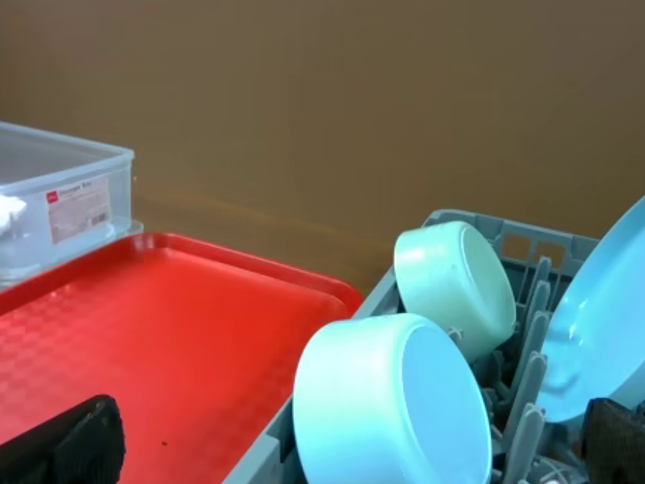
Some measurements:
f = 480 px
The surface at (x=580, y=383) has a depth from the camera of 0.330 m.
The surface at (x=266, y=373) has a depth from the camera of 0.392 m.
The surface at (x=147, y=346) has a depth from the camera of 0.416 m.
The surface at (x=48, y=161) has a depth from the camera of 0.641 m.
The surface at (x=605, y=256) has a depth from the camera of 0.374 m.
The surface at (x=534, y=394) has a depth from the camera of 0.290 m.
